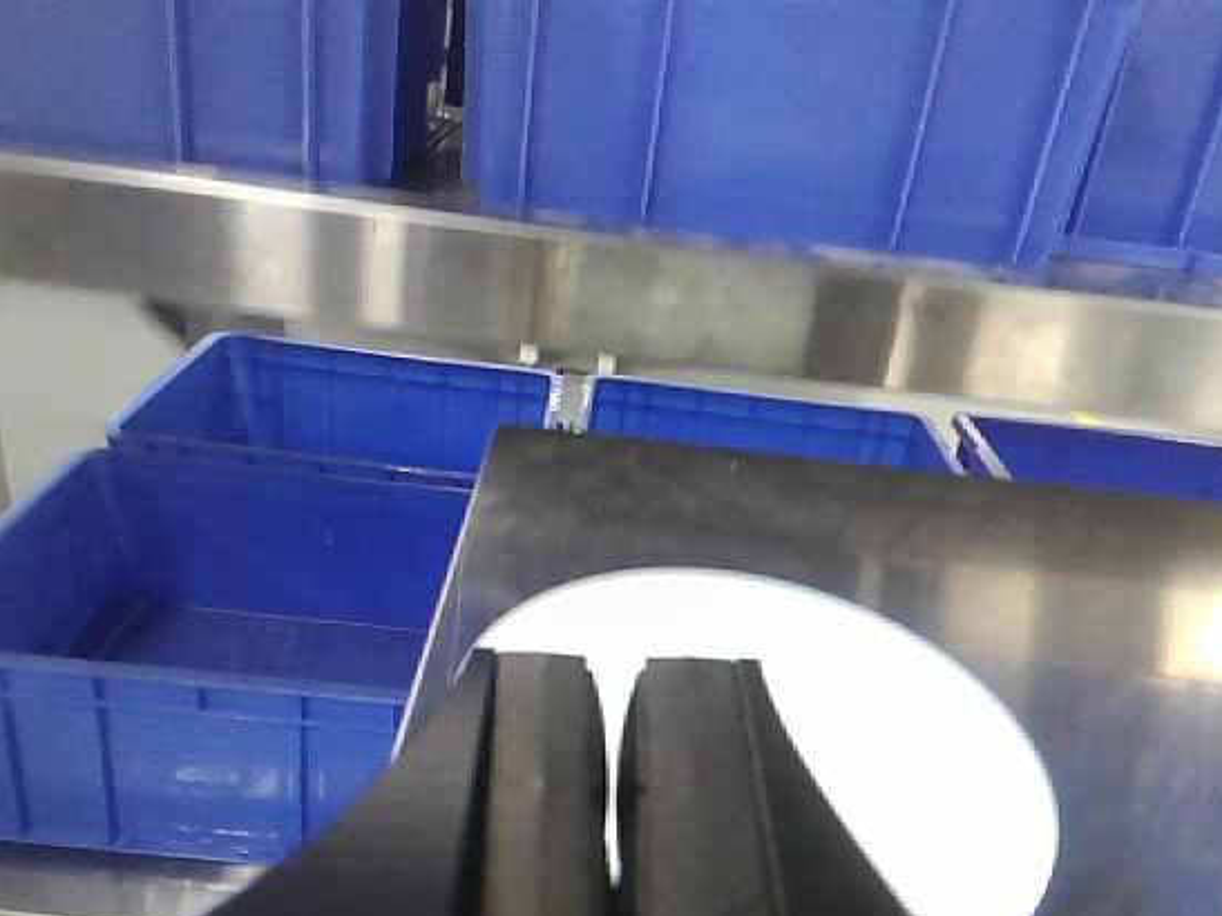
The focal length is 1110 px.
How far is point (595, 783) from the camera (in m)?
0.098
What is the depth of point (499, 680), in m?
0.111
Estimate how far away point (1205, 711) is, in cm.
40.6
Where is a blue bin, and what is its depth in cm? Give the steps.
Position in the image: (901, 123)
Opposite edges: (468, 132), (1093, 132)
Apparent size = 1093 − 468 = 625 px
True size ≈ 29.4 cm
Depth = focal length × true size ÷ apparent size = 1110 × 29.4 ÷ 625 = 52.2 cm
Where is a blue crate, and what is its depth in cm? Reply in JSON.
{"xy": [199, 653], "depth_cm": 105.5}
